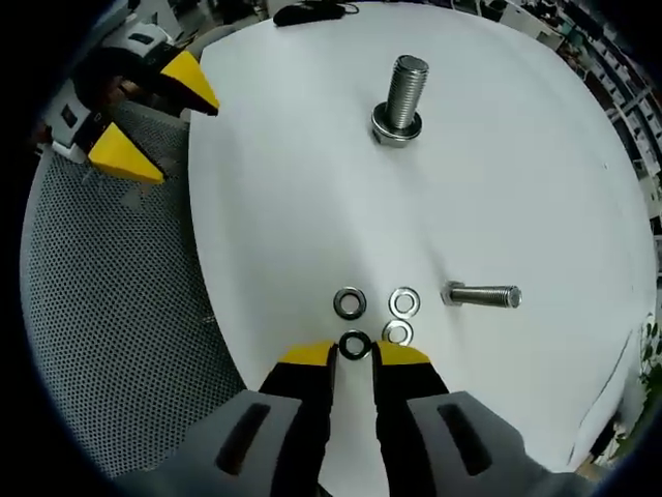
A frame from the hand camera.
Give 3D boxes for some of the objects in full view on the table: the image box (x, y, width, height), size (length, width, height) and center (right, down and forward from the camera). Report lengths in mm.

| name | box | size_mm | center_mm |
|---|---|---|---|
| silver metal bolt | [441, 282, 81, 27] | [13, 13, 60] | [74, 25, 94] |
| silver metal bolt | [371, 55, 57, 93] | [33, 30, 67] | [42, -87, 111] |

